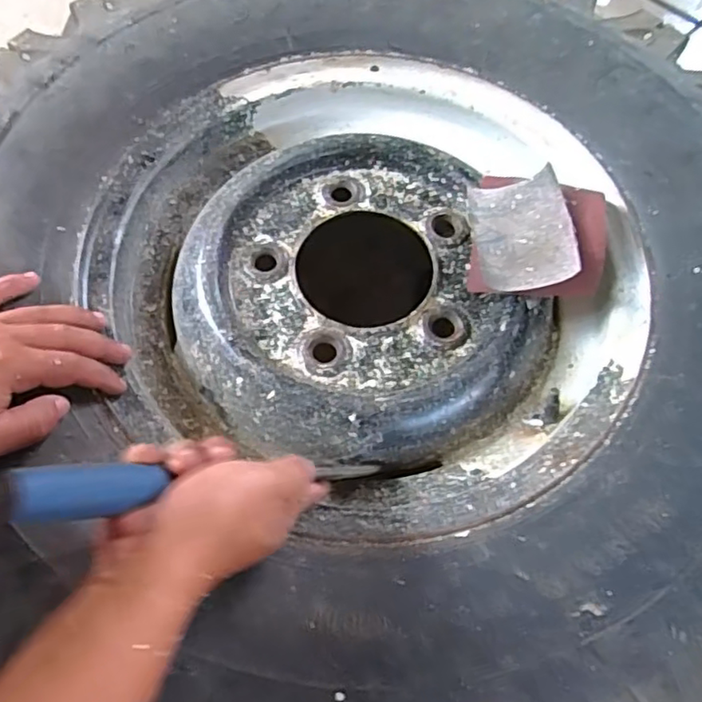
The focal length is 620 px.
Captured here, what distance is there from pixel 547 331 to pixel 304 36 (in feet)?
1.156

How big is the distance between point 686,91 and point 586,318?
220 mm

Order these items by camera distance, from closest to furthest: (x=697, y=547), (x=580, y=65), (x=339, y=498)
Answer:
(x=697, y=547)
(x=339, y=498)
(x=580, y=65)

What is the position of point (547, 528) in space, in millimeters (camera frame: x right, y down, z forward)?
(121, 110, 380)

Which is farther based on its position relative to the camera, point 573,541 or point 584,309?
point 584,309

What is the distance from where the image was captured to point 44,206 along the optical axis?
1.567 ft

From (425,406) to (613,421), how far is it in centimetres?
13.0

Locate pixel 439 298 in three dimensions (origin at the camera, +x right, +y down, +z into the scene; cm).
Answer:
(7.1, -4.2, 49.9)

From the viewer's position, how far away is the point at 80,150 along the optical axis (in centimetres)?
49.8

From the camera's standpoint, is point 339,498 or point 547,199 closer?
point 339,498

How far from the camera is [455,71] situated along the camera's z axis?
578mm

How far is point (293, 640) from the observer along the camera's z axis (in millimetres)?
334

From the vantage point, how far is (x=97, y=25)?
0.557m

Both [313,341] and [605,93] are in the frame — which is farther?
[605,93]

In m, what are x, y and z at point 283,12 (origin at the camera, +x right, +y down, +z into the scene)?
(-0.063, -0.314, 0.571)

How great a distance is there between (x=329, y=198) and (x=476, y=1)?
235 millimetres

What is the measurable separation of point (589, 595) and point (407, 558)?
10.5 cm

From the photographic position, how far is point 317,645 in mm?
334

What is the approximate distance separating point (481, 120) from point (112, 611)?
50.9cm

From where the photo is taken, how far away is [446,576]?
0.364 metres

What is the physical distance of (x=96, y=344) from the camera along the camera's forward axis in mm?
428

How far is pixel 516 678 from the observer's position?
327 mm

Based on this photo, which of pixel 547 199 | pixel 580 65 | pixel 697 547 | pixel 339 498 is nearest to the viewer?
pixel 697 547
